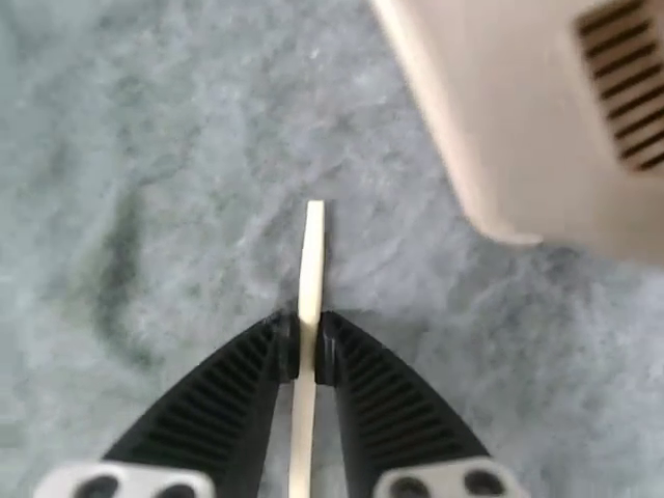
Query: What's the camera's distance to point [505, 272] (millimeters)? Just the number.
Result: 135
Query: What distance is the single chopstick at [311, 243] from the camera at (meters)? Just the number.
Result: 0.12
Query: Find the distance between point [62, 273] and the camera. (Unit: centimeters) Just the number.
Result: 12
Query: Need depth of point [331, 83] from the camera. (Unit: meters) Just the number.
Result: 0.12
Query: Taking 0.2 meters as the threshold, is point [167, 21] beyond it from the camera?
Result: No
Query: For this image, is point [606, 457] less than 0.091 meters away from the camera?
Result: No
